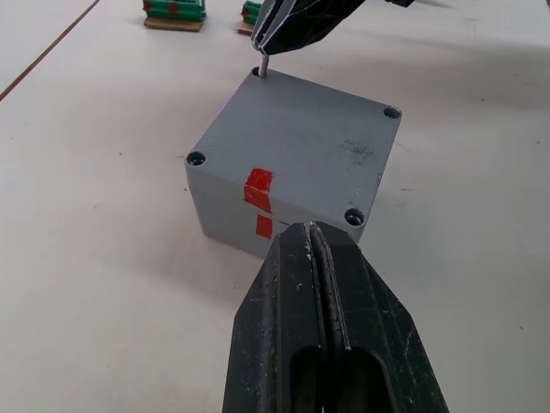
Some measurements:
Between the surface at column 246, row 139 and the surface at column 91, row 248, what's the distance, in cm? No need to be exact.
The distance is about 10 centimetres.

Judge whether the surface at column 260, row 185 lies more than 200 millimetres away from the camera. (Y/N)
N.

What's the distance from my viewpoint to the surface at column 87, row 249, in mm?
184 millimetres or so.

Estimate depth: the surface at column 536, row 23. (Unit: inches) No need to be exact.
I'd say 13 inches.

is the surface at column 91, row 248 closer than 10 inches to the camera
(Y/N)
Y.

